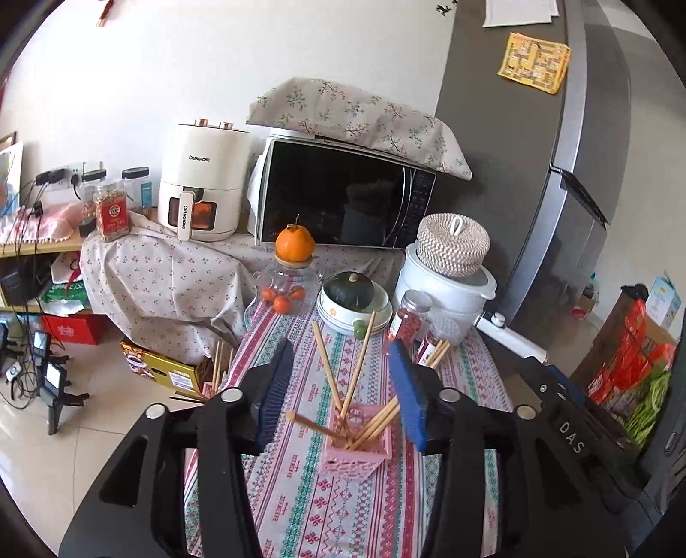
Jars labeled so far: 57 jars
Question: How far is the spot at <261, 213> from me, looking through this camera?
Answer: 577 millimetres.

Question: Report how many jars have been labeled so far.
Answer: So far, 57 jars have been labeled.

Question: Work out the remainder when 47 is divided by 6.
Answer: The remainder is 5.

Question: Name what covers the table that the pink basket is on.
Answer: A colorful patterned tablecloth

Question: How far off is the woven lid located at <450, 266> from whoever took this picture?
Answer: 497 millimetres.

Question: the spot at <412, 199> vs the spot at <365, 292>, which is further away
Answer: The spot at <412, 199>.

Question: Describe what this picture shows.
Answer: A two-fingered black gripper reaches over a table holding a pink basket of sticks, jars and bowls, with a microwave, a white air fryer and a tall grey fridge behind it.

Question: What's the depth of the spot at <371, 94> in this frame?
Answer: 494 millimetres.

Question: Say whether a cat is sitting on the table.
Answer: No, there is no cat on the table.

